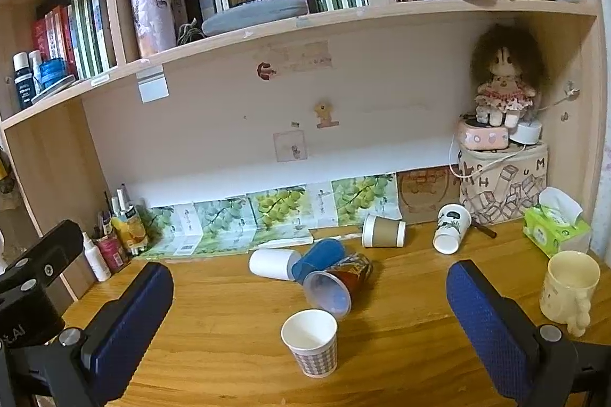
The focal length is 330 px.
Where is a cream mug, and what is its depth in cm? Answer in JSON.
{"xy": [568, 289], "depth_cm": 32.2}
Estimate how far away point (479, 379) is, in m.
0.322
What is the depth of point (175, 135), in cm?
75.5
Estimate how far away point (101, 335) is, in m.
0.068
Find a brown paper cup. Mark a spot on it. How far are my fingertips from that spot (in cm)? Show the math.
Where the fingertips would meet: at (313, 259), depth ~ 12.9 cm
Brown paper cup: at (383, 230), depth ~ 63.0 cm
Ahead = object depth - fingertip depth = 63.0 - 12.9 = 50.1 cm
Right of the fingertips ~ 14.2 cm
Down from the fingertips ~ 8.6 cm
Straight-line distance = sqrt(ahead**2 + right**2 + down**2) = sqrt(50.1**2 + 14.2**2 + 8.6**2) = 52.8 cm
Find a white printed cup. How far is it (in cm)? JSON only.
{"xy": [451, 233], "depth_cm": 56.9}
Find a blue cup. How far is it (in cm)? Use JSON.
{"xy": [318, 260], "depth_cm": 57.1}
